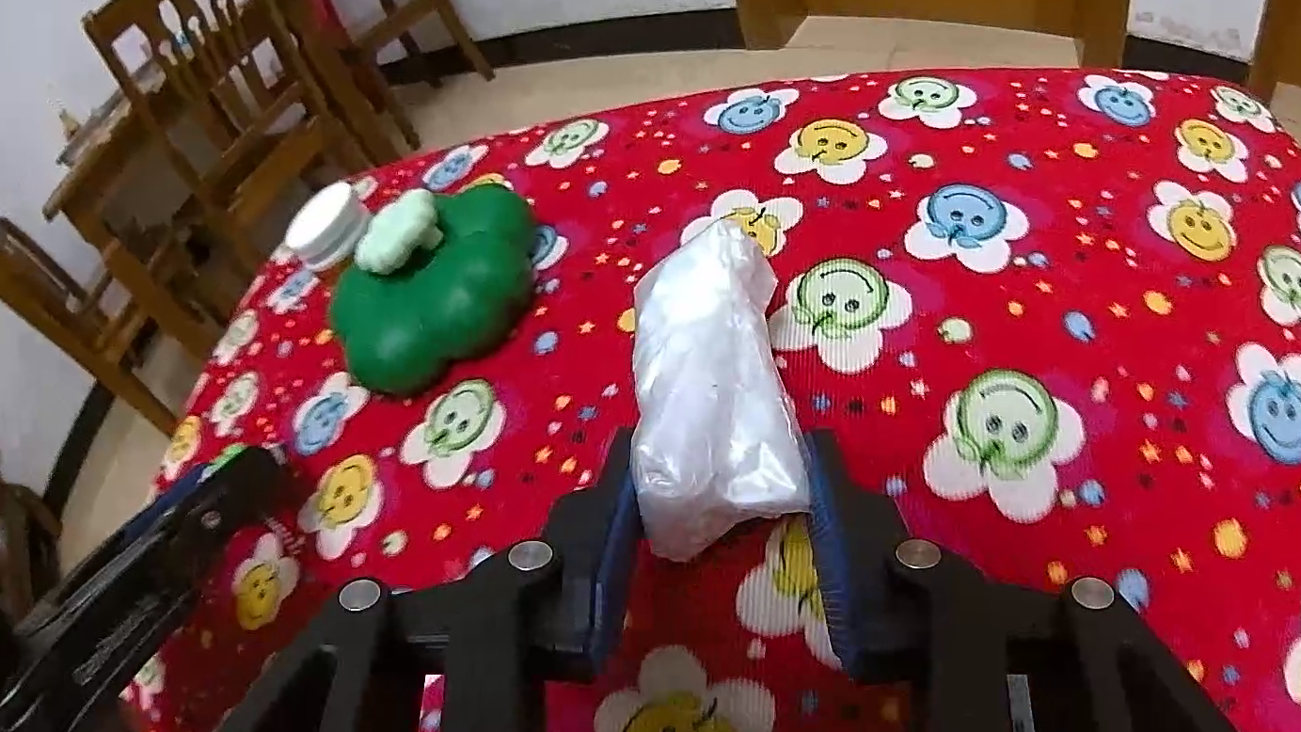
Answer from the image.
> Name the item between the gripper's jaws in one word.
Bag
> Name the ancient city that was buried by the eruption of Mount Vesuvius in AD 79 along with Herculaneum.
Pompeii
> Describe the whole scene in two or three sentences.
A black gripper reaches over a surface covered in a bright red cloth printed with smiley-faced flowers, with a crinkly white item between its jaws. A green lobed object with a pale knob and a small white round item sit toward the left. Wooden chairs and a tiled floor are visible in the background.
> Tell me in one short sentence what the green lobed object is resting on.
It is resting on a red cloth patterned with smiling flowers.
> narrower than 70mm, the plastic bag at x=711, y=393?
Yes.
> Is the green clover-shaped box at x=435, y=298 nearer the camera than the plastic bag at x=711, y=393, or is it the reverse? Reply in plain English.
The green clover-shaped box at x=435, y=298 and the plastic bag at x=711, y=393 differ in depth, and the closer of them is the plastic bag.
